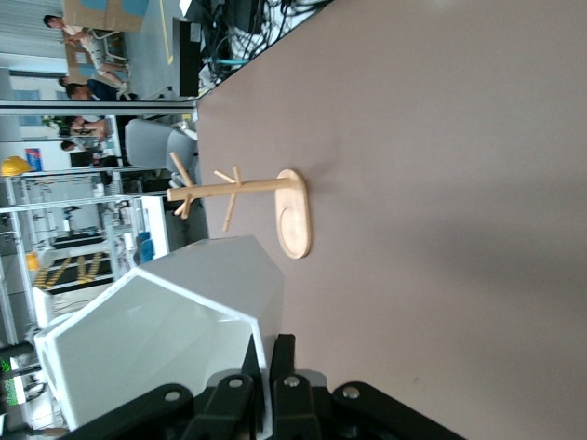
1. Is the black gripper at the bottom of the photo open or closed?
Nearly closed, with a small gap
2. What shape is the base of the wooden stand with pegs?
Oval
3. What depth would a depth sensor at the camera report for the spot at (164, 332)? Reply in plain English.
I'd estimate 17.6 cm.
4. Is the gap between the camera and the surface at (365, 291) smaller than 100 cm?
yes
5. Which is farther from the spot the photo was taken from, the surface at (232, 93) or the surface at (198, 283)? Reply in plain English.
The surface at (232, 93) is further.
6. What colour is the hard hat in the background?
Yellow
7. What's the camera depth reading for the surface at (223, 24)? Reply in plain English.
109.0 cm.
